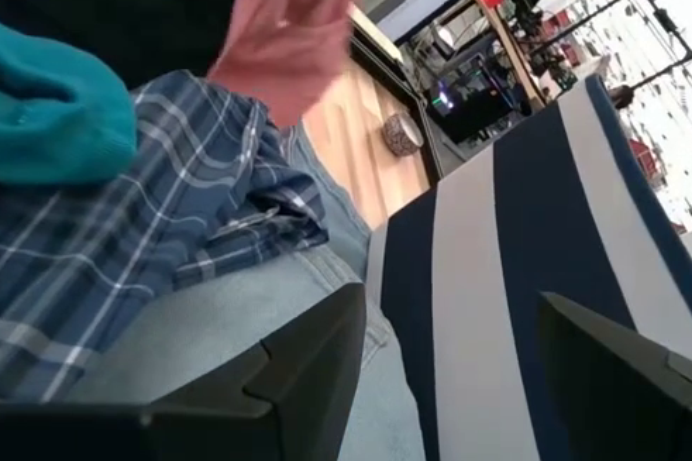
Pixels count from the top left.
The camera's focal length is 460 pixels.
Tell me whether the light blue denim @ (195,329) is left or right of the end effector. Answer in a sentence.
I'm going with left.
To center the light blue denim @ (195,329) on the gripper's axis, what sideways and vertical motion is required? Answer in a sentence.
Shift 9.5 centimeters left and 4.4 centimeters down.
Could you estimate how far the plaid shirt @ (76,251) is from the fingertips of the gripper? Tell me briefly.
12.2 centimeters in a straight line.
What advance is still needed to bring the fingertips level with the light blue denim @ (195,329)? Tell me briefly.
Approx. 6.2 centimeters.
